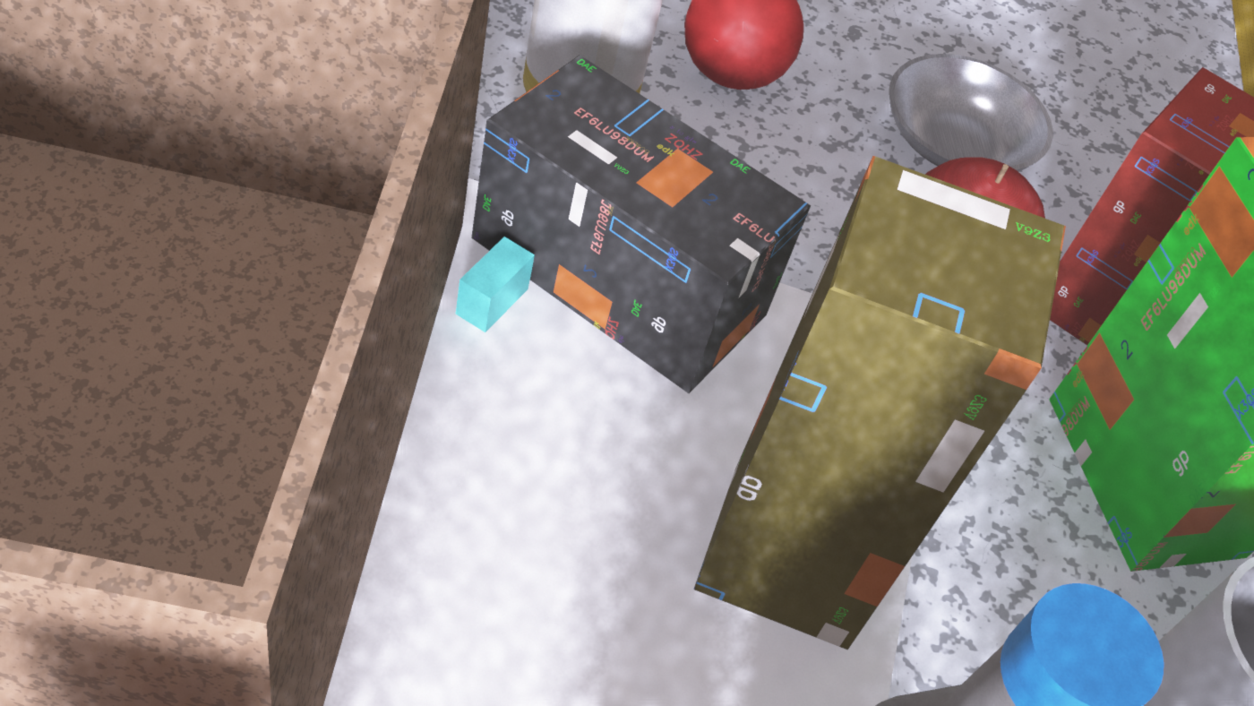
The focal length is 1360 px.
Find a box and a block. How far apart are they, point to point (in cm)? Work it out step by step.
Box: pixel (635, 219), depth ≈ 56.4 cm
Block: pixel (493, 284), depth ≈ 59.8 cm
Difference in the image plane ≈ 6.7 cm
Depth difference = 59.8 − 56.4 = 3.4 cm
Straight-line distance = √(difference in the image plane² + depth difference²) = √(6.7² + 3.4²) = 7.5 cm
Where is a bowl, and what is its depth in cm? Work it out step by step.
Pixel: (968, 112)
Edge pixels: (890, 106), (1049, 117)
Size in pixels = √((1049 − 890)² + (117 − 106)²) = 159 px
Real size ≈ 8.8 cm
Depth = focal length × real size / size in pixels = 1360 × 8.8 / 159 = 75.3 cm
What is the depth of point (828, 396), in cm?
43.8
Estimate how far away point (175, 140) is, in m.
0.618
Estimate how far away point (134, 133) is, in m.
0.618
